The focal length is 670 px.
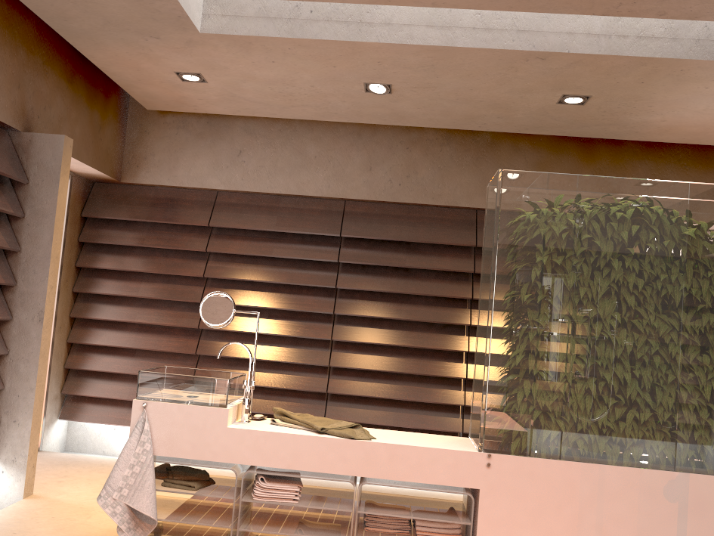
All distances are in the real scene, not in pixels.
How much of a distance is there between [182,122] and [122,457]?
3.00 m

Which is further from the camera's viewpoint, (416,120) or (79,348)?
(79,348)

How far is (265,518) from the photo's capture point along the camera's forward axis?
2985mm

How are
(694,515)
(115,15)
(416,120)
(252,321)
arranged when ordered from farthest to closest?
(252,321) → (416,120) → (115,15) → (694,515)

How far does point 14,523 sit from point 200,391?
123cm

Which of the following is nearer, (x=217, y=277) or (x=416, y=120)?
(x=416, y=120)

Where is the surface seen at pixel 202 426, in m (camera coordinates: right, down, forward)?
(-0.67, 0.68, 2.87)

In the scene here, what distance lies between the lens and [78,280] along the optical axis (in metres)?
5.01

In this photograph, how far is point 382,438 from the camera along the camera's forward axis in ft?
9.57

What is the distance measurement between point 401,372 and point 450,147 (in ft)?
5.52

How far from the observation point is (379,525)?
293 cm

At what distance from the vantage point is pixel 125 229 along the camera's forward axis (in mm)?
5042

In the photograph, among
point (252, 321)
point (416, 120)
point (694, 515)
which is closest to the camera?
point (694, 515)

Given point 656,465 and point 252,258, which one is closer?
point 656,465

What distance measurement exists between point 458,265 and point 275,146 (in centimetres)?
163

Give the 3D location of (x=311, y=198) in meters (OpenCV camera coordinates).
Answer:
(-0.34, -0.53, 5.07)

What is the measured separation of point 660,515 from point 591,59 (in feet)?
7.02

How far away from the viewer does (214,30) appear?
3.41 meters

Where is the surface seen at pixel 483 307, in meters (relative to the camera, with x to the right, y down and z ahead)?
(0.57, 0.18, 3.01)

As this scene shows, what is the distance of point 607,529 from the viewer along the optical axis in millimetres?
2746

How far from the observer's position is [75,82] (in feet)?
14.1

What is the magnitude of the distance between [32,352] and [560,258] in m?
2.79

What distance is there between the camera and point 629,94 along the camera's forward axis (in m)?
3.79
